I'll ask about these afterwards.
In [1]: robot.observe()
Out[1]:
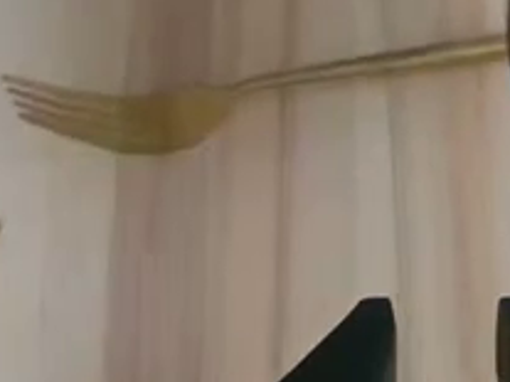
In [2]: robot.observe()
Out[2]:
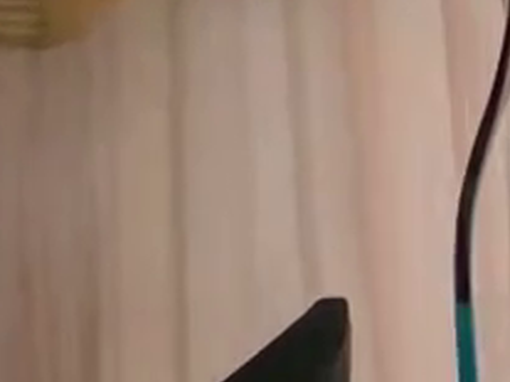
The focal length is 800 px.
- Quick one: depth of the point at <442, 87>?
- 0.266 meters
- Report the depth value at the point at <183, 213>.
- 0.240 meters
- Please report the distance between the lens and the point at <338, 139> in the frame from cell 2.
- 0.255 meters
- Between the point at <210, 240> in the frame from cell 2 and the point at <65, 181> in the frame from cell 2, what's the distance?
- 0.044 meters
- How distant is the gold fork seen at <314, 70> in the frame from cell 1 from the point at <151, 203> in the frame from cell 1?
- 0.066 meters
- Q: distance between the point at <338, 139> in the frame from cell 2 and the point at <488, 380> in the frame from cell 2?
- 0.096 meters
